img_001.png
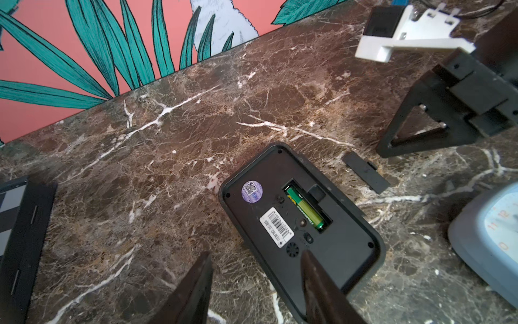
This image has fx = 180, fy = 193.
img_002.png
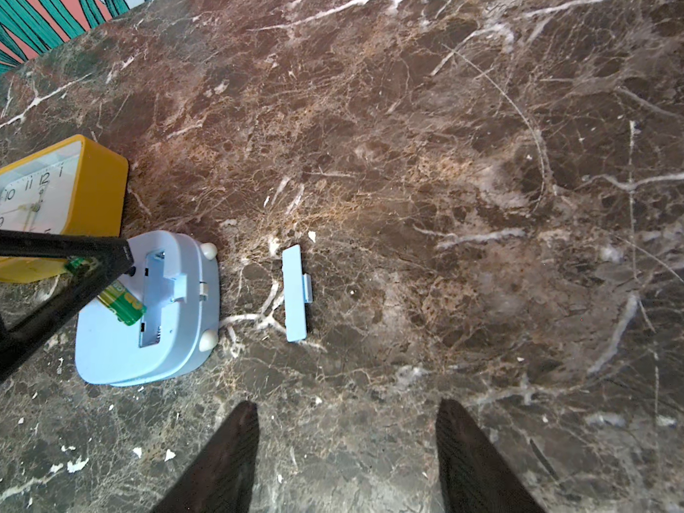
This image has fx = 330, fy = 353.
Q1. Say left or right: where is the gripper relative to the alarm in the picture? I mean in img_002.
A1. right

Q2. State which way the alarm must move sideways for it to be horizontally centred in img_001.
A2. left

